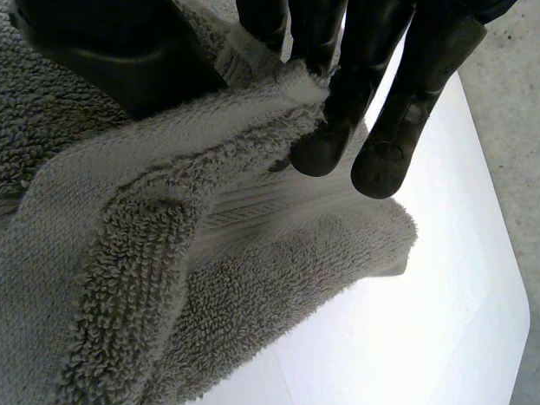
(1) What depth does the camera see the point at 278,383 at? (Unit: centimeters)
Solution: ~16.7 centimeters.
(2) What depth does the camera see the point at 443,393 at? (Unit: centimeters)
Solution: ~28.5 centimeters.
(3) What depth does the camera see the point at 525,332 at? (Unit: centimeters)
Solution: ~51.4 centimeters.
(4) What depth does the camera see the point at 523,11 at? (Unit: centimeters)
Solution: ~48.6 centimeters.
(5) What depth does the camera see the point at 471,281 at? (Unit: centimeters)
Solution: ~38.0 centimeters.
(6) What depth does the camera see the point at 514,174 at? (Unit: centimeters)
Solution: ~53.9 centimeters.
